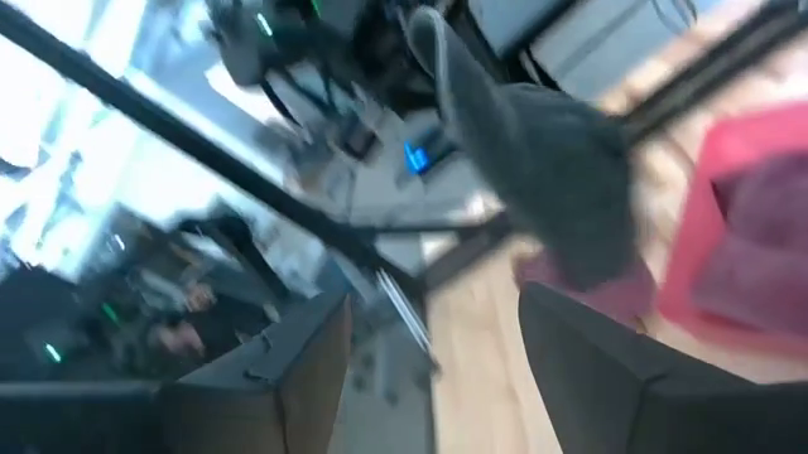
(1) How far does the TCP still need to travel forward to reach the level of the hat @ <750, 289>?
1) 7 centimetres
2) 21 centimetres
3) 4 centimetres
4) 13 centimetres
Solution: 2
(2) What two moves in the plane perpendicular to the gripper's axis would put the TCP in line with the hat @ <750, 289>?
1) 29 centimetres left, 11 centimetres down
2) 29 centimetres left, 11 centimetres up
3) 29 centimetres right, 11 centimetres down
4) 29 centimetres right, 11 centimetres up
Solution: 3
